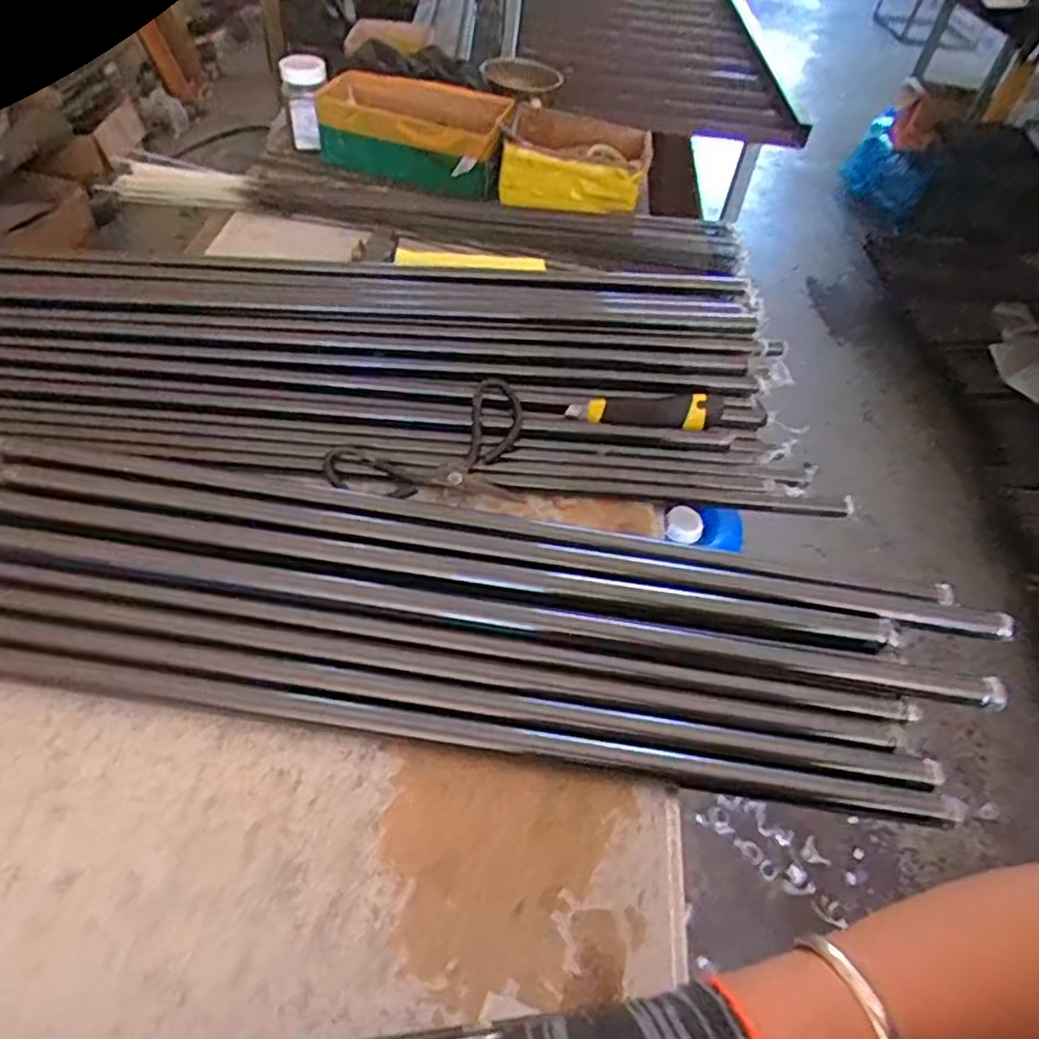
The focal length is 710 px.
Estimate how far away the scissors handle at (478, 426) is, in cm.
70.4
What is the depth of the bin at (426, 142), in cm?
107.6
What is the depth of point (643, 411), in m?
0.73
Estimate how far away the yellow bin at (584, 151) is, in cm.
106.6
